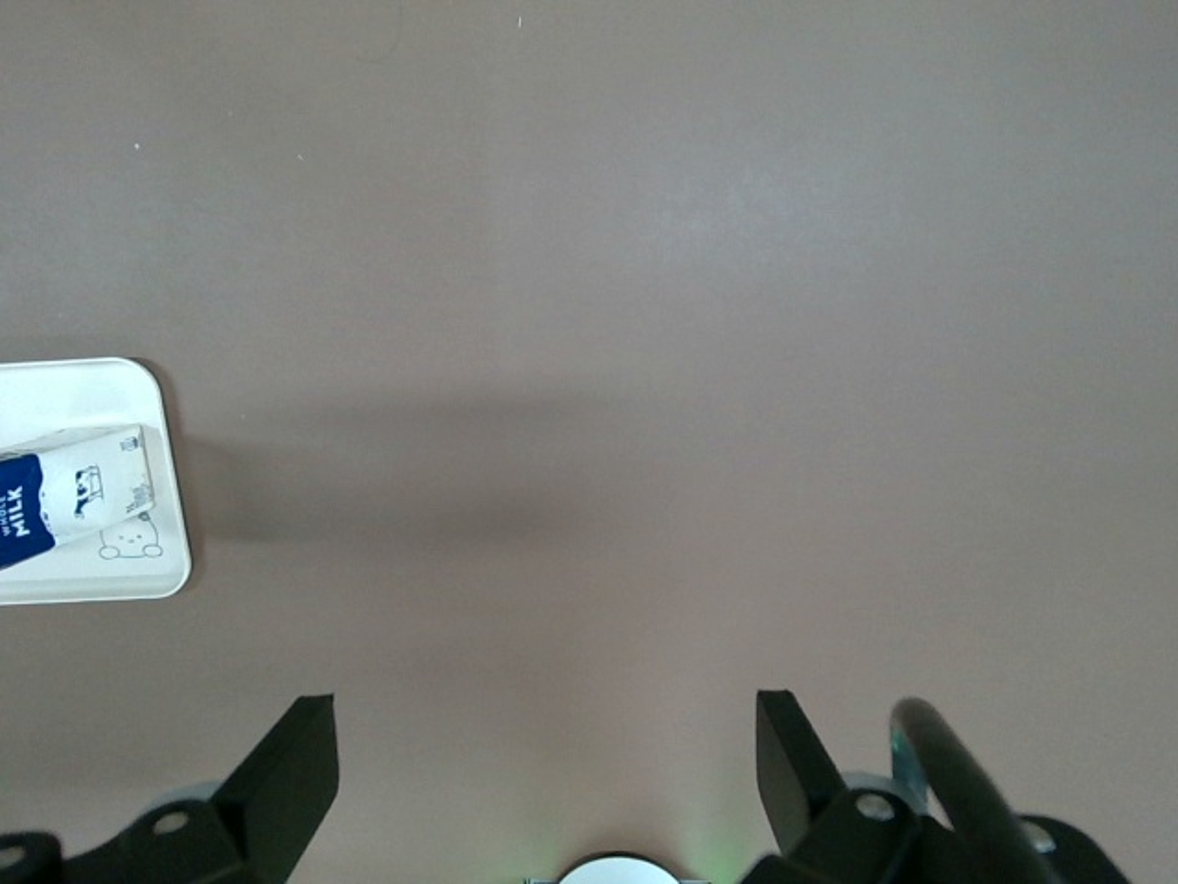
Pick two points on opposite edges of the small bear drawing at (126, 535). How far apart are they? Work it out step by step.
Physical size ≈ 5.2 cm
Endpoints: (101, 537), (156, 534)
Size in the image = √((156 − 101)² + (537 − 534)²) = 55 px
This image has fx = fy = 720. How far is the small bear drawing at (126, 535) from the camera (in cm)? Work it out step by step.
Distance = focal length × physical size ÷ size in the image = 720 × 5.2 ÷ 55 = 68.1 cm
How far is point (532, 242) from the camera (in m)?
0.583
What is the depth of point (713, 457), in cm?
61.6
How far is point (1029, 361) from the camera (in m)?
0.590
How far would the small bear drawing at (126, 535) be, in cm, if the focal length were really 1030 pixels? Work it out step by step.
Distance = focal length × physical size ÷ size in the image = 1030 × 5.2 ÷ 55 = 97.4 cm
